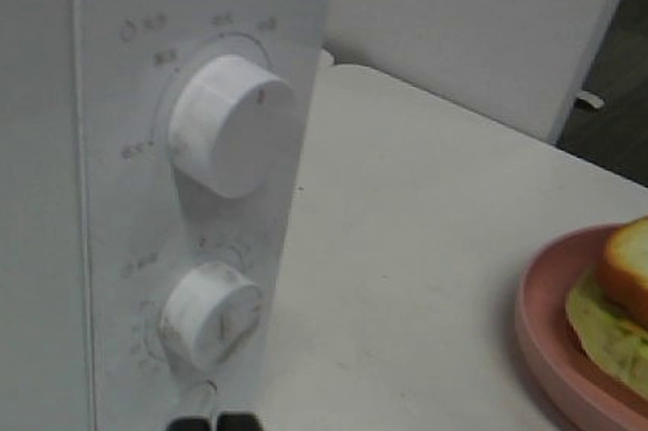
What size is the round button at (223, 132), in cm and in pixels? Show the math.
Actual span ≈ 3.9 cm
Edge pixels: (198, 180), (259, 66)
Span in the image = √((259 - 198)² + (180 - 66)²) = 129 px
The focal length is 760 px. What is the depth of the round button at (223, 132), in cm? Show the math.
Distance = focal length × actual span / span in the image = 760 × 3.9 / 129 = 23.0 cm
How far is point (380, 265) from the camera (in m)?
0.559
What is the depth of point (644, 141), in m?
2.710
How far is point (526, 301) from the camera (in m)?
0.493
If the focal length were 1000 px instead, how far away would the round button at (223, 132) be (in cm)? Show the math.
Distance = focal length × actual span / span in the image = 1000 × 3.9 / 129 = 30.2 cm
